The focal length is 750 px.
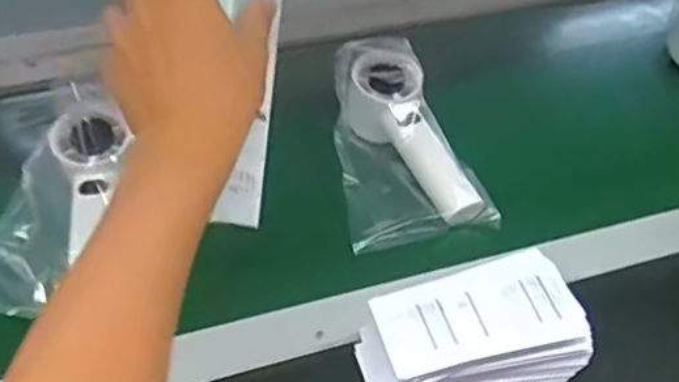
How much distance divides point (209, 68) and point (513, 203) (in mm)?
763

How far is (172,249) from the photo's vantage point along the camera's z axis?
33.2 centimetres

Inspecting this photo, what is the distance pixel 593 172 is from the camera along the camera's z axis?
950 mm

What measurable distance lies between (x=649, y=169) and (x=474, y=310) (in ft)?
1.73

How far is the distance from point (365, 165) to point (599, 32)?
419mm

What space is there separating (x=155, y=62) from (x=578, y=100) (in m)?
0.68

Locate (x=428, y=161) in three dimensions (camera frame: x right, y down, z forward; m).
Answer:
(0.069, -0.023, 0.576)

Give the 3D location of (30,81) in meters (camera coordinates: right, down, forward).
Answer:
(-0.283, -0.100, 0.708)

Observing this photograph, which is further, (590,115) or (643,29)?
(590,115)

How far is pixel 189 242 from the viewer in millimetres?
338

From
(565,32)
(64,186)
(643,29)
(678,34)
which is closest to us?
(64,186)

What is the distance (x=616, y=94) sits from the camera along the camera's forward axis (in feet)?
2.83

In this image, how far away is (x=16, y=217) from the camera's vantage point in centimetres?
53.8

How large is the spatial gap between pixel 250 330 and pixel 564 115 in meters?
0.60

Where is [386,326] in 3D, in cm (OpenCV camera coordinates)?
(2.8, 7.9, 43.2)

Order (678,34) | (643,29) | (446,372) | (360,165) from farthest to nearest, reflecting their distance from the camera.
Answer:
(643,29) > (678,34) > (360,165) > (446,372)

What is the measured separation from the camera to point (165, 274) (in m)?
0.33

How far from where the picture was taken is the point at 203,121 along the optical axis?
1.200 feet

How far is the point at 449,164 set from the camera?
0.57m

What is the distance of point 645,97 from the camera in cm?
82.8

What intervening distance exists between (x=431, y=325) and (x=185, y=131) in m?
0.18

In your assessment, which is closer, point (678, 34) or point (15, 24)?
point (678, 34)
